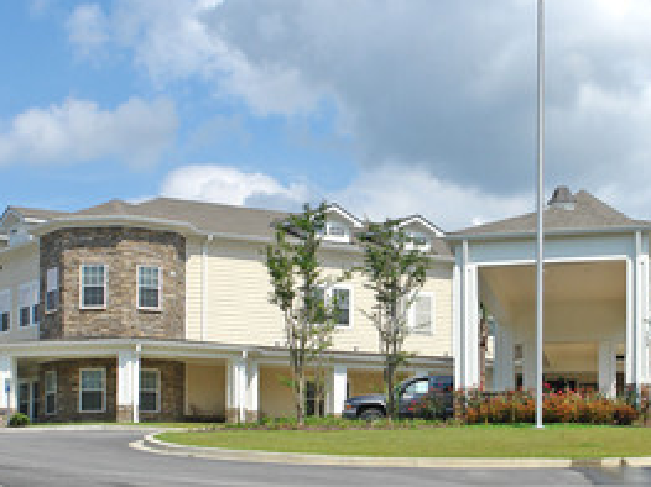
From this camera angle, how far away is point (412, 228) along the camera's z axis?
44418mm

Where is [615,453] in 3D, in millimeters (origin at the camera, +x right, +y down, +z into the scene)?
(4776, 3469, 18921)

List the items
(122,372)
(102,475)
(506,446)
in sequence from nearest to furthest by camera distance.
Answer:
(102,475) < (506,446) < (122,372)

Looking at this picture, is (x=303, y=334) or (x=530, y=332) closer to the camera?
(x=303, y=334)

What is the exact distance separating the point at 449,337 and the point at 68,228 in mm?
15002

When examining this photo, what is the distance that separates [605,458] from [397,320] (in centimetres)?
1595

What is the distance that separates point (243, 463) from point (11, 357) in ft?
71.9

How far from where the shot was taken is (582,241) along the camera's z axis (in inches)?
1230

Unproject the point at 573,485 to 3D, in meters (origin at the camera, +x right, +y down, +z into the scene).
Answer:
(3.19, 3.12, 14.79)

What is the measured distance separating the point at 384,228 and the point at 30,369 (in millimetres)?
15758

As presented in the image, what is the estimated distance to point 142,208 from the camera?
1670 inches

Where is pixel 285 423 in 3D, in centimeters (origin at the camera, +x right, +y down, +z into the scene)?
(-100, 463, 2993)

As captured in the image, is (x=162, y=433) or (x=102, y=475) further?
(x=162, y=433)

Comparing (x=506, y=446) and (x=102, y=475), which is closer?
(x=102, y=475)

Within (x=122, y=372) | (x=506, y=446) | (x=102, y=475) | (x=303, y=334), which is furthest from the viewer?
(x=122, y=372)

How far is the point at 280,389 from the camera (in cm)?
4323

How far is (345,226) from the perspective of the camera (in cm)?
4364

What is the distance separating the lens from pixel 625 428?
25.9m

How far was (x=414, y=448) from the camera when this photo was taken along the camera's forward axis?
20557 mm

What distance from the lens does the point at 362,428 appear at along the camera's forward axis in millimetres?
27937

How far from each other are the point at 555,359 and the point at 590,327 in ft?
30.7

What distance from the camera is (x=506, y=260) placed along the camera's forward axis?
104 feet

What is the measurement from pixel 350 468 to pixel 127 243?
2227 centimetres
